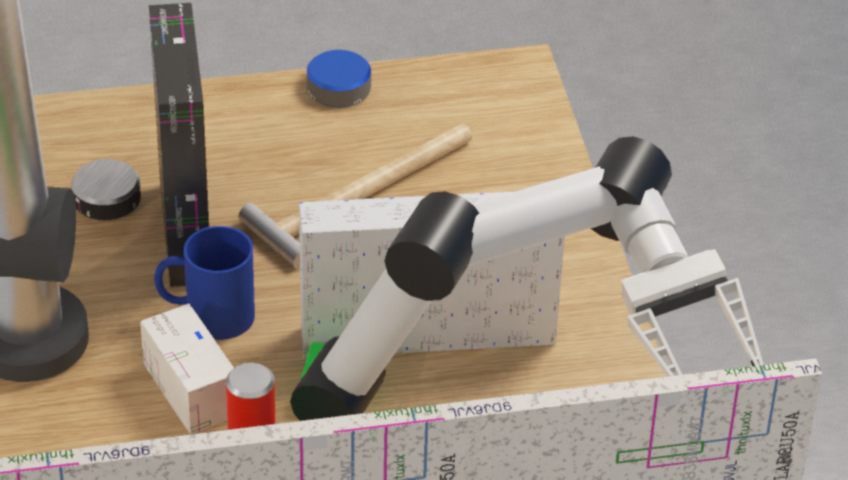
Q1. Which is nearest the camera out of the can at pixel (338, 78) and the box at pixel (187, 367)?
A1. Of the can at pixel (338, 78) and the box at pixel (187, 367), the one in front from the camera's view is the box.

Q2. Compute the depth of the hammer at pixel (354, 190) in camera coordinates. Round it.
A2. From the lens, the hammer at pixel (354, 190) is about 3.1 meters away.

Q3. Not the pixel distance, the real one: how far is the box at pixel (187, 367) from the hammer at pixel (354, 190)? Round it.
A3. The box at pixel (187, 367) and the hammer at pixel (354, 190) sit about 0.4 meters from each other.

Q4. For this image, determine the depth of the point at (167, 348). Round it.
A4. The point at (167, 348) is at a depth of 2.8 meters.

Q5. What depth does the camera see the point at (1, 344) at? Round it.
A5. The point at (1, 344) is at a depth of 2.9 meters.

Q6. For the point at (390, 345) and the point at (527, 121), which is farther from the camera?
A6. When the point at (390, 345) and the point at (527, 121) are compared by camera distance, the farther is the point at (527, 121).

